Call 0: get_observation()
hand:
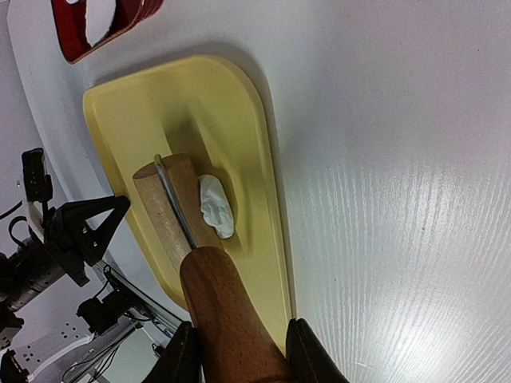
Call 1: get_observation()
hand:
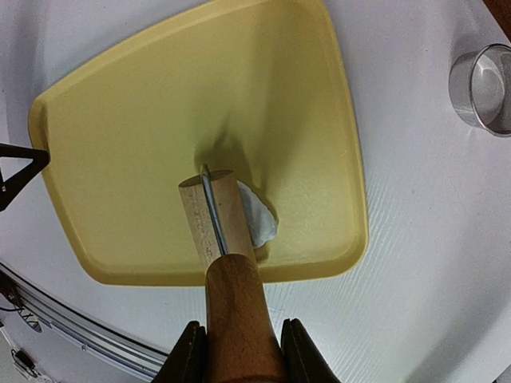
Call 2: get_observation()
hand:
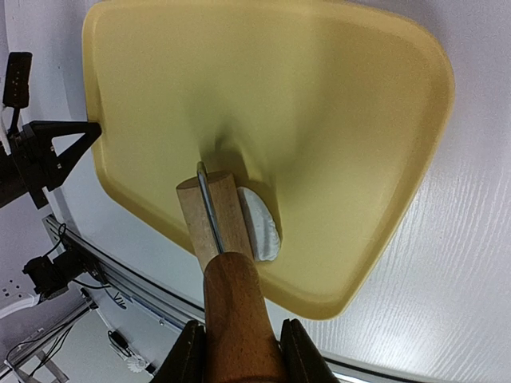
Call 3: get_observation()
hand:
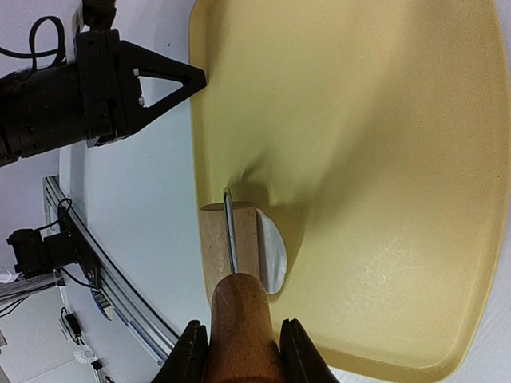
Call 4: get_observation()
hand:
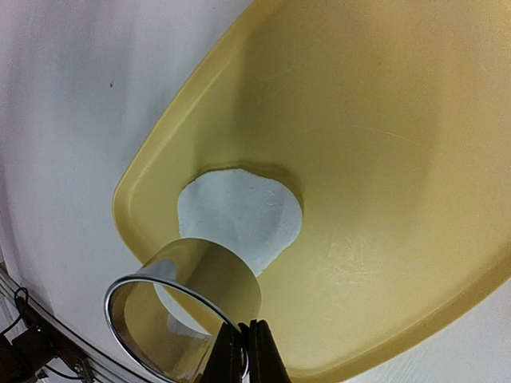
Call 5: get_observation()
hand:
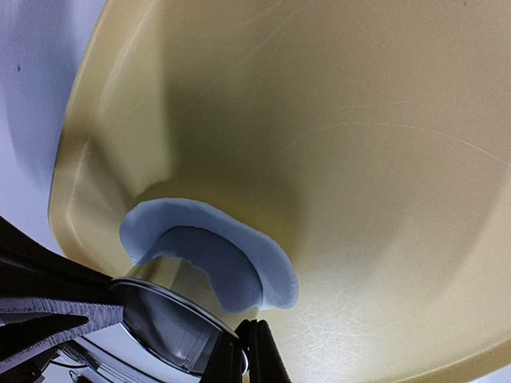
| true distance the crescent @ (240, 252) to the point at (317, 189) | 44mm |
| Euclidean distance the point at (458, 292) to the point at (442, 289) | 7mm |
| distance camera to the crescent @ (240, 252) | 99mm |
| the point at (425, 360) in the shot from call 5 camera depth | 91mm |
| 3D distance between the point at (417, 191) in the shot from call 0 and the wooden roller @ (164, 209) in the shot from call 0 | 141mm |
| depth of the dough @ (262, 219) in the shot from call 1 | 197mm |
